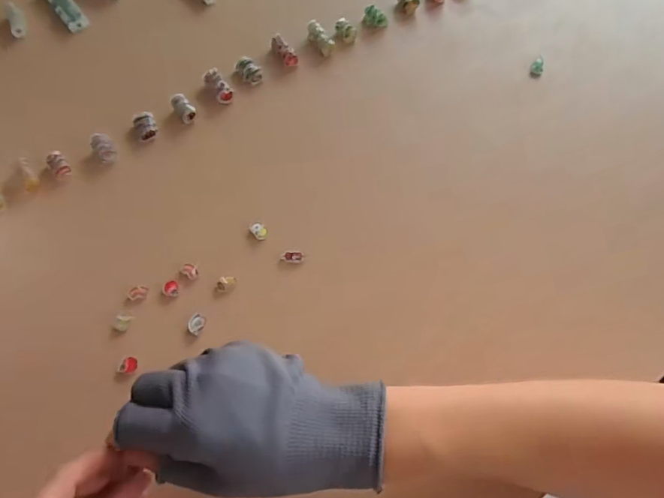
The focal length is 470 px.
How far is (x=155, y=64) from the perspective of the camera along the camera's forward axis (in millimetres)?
476

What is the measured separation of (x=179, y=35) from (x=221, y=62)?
0.058m

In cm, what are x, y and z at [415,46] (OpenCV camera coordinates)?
(8.4, -20.5, 47.8)

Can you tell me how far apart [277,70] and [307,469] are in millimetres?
362

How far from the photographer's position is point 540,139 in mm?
424

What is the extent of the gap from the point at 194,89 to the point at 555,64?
13.70 inches

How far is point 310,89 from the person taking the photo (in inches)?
17.90

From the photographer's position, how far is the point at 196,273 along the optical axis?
36.7cm

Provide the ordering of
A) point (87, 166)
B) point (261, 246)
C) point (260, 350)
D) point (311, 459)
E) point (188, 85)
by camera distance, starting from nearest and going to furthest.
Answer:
point (311, 459) < point (260, 350) < point (261, 246) < point (87, 166) < point (188, 85)

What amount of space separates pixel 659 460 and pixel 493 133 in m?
0.284

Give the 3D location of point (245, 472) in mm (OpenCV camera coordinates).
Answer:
(-44, 114, 241)

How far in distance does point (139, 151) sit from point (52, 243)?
107 millimetres

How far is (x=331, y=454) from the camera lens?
24.5 centimetres

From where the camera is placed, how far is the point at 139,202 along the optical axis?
40.5cm

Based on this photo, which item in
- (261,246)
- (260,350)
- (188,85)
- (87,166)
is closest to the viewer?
(260,350)

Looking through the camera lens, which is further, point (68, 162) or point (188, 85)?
point (188, 85)

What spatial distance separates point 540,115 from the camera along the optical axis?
0.434 meters

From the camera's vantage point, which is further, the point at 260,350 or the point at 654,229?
the point at 654,229

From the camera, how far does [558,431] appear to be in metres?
0.246

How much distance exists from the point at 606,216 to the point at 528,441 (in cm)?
23.1

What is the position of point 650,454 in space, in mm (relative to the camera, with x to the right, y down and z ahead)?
(160, 103, 237)

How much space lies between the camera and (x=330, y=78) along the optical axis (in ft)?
1.500

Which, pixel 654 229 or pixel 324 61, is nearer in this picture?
pixel 654 229
